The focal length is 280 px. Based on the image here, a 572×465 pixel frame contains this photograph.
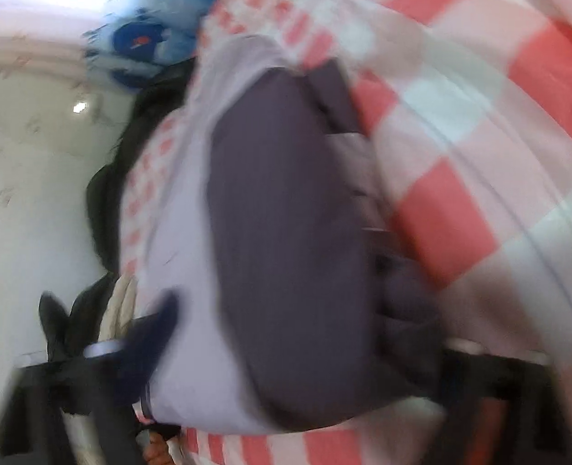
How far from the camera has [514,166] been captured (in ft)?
0.285

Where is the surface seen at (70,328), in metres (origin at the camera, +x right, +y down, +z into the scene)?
(-0.566, 0.264, 0.555)

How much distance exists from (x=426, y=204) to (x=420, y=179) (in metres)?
0.014

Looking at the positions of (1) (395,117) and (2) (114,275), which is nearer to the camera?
(1) (395,117)

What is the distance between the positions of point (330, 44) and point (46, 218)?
4.281 feet

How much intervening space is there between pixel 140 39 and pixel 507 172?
1193 millimetres

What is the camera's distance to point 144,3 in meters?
0.675

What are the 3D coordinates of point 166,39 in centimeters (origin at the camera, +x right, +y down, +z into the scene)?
(-46.3, -73.5, 82.9)

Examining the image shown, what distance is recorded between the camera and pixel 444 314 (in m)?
0.109

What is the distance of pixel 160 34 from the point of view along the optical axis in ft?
2.638

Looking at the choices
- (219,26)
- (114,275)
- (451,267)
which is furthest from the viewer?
(114,275)

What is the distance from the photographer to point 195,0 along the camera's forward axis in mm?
738

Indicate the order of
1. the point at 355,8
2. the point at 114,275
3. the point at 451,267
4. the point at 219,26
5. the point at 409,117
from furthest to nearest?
the point at 114,275
the point at 219,26
the point at 355,8
the point at 409,117
the point at 451,267

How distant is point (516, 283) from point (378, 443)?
11.1 cm

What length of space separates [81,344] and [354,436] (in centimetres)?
68.5

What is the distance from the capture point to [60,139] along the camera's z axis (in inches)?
40.03

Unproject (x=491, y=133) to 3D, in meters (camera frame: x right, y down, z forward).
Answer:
(0.093, -0.043, 0.097)

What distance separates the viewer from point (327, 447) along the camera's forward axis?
0.488 ft

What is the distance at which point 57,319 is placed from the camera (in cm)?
54.5

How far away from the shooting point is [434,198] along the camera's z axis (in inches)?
4.86

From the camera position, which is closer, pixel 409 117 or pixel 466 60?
pixel 466 60

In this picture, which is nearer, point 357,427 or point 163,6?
point 357,427
